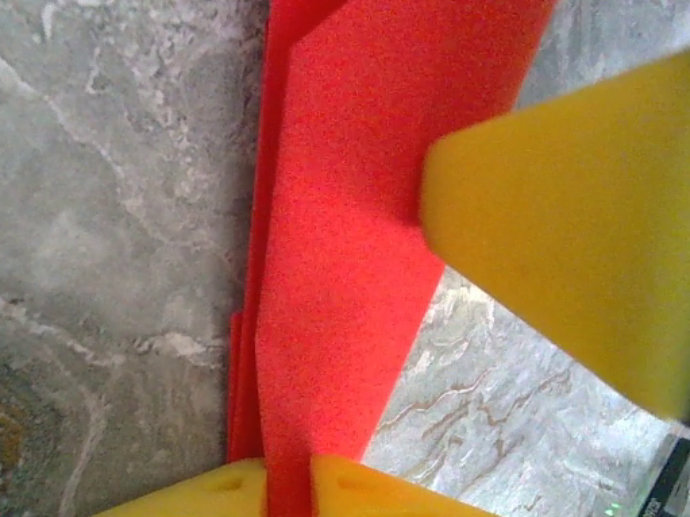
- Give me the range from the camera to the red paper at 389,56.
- approx. 7.7cm
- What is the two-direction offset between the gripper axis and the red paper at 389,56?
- 1.5cm to the right, 6.9cm up
